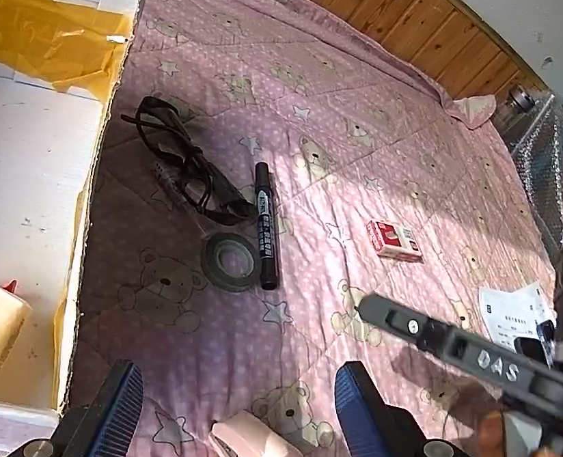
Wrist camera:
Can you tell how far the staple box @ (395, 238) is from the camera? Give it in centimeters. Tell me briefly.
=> I'd say 43.4 centimetres.
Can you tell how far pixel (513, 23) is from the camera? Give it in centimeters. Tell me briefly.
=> I'd say 60.4 centimetres.
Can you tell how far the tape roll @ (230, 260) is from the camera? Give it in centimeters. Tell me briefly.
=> I'd say 30.4 centimetres.
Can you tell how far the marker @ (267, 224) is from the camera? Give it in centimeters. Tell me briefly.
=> I'd say 33.5 centimetres.
